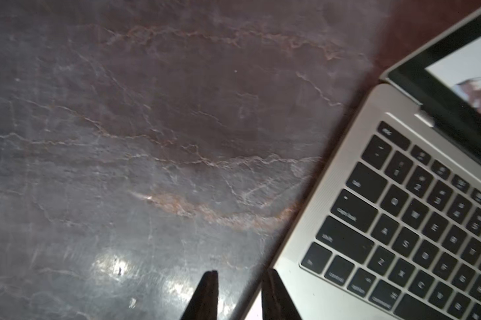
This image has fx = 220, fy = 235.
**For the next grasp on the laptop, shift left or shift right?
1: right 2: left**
1

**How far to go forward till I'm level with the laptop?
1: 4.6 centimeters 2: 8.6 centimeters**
1

